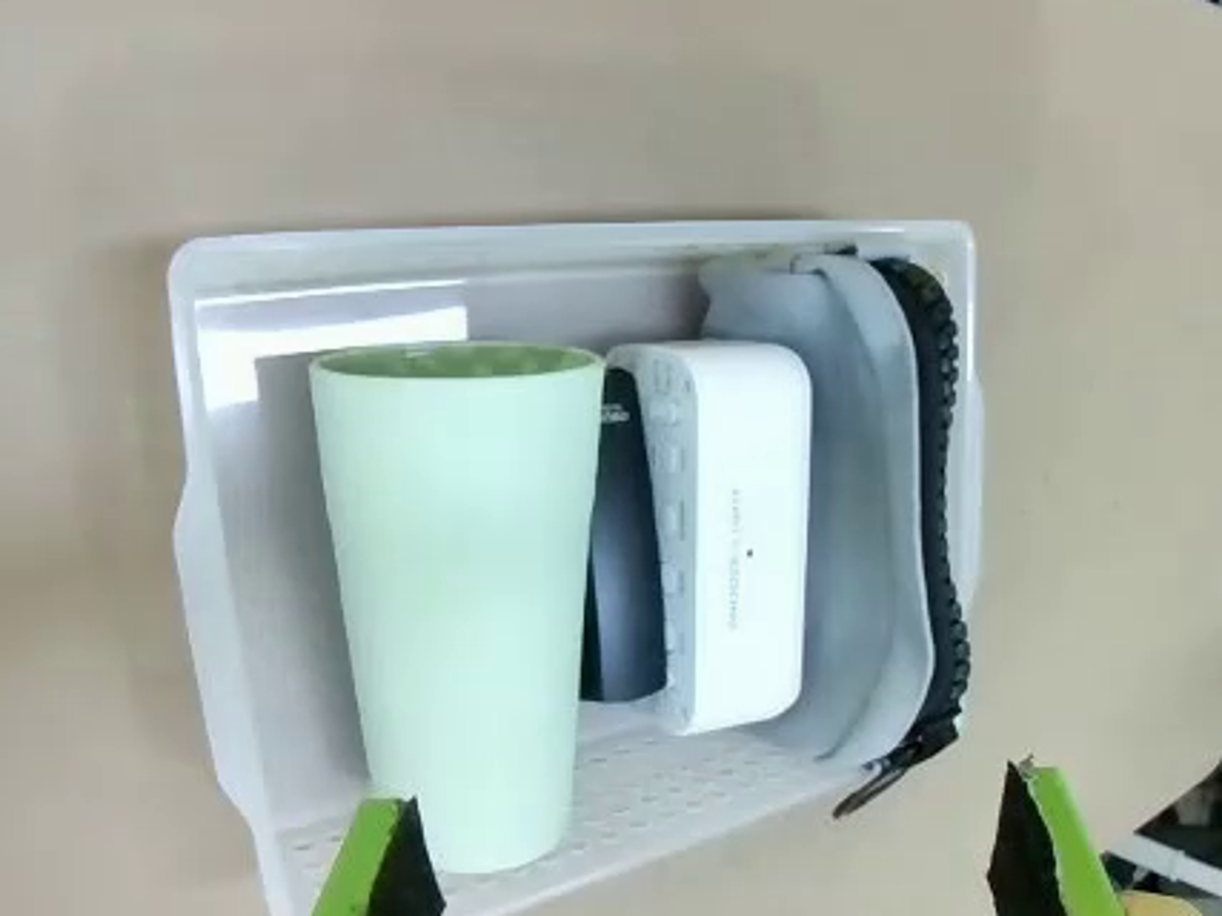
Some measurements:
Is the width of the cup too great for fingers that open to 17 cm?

no

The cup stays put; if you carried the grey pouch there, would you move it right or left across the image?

left

